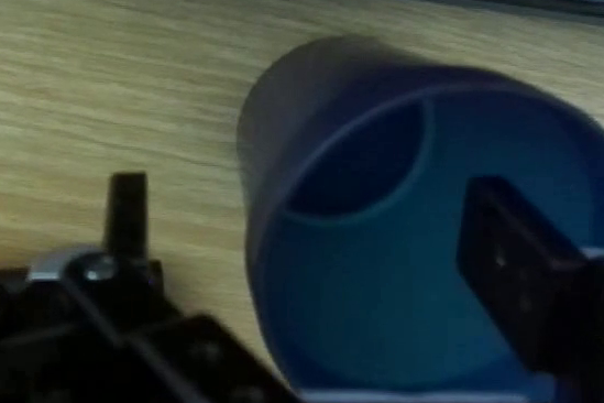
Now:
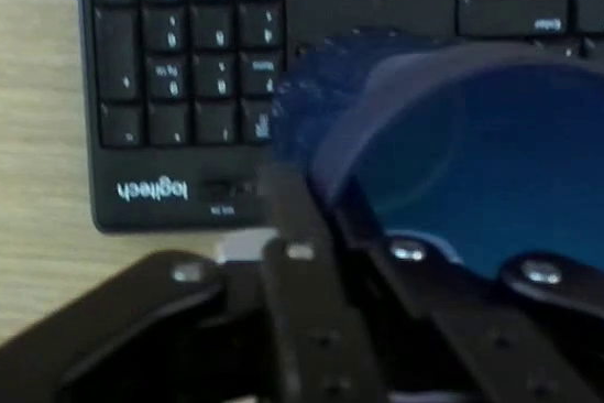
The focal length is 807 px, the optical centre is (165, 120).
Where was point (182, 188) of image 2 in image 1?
out of view
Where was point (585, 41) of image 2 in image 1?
out of view
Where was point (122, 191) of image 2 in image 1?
out of view
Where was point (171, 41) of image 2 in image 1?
out of view
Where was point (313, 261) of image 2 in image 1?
on the gripper
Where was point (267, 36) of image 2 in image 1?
out of view
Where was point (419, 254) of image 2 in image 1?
on the gripper
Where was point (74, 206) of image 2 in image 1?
out of view
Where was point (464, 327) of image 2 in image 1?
on the gripper
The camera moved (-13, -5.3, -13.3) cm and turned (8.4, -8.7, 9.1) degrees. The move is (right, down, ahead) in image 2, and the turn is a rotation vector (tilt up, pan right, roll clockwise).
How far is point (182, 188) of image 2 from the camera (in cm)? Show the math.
Same point in image 1: out of view, so can't triangulate
Estimated depth ≈ 33.4 cm
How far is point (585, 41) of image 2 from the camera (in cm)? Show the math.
Same point in image 1: out of view, so can't triangulate
Estimated depth ≈ 31.4 cm
